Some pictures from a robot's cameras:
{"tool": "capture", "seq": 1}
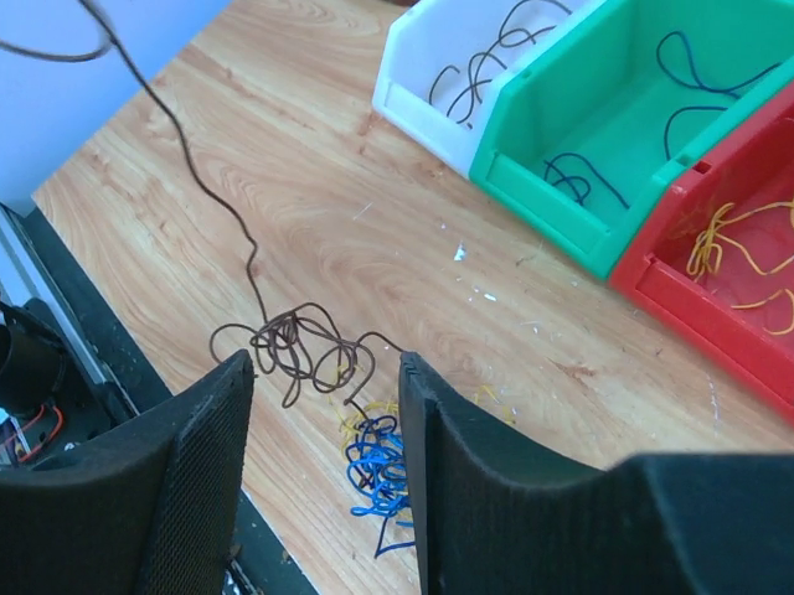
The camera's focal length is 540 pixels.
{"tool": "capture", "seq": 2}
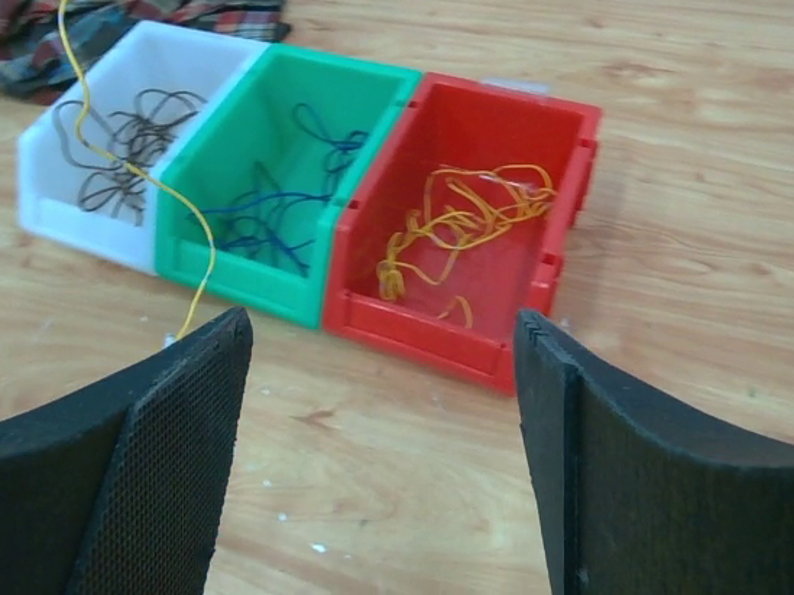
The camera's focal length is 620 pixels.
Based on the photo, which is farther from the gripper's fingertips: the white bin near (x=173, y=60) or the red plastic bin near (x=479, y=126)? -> white bin
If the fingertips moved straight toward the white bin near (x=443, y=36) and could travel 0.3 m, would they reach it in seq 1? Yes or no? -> no
